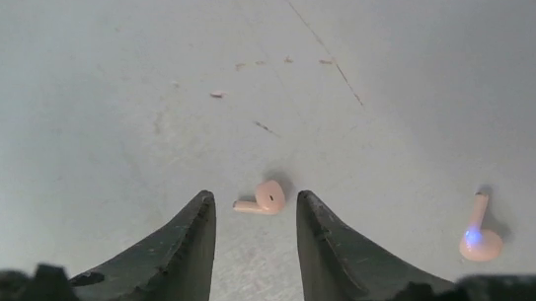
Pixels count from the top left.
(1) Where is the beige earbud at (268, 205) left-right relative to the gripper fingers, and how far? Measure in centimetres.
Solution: right by 0.8 centimetres
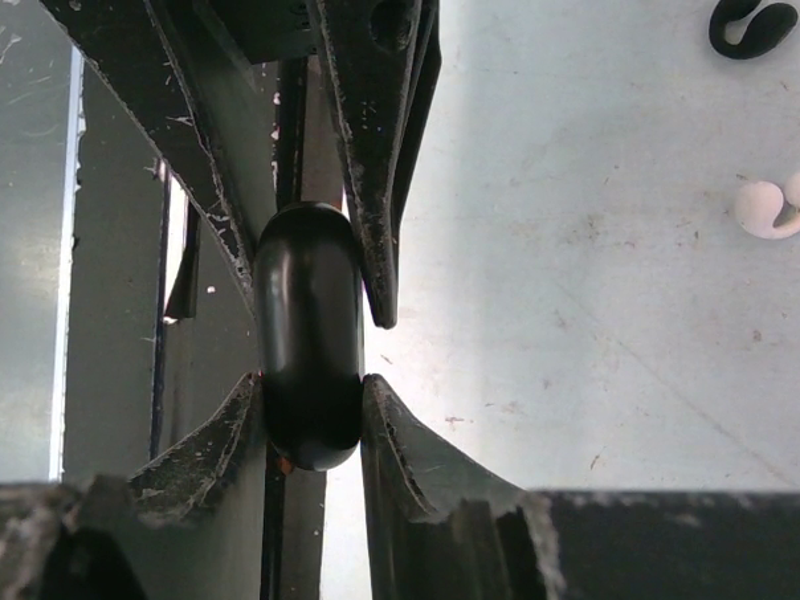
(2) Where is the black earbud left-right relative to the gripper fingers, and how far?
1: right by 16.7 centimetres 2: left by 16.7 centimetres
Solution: 1
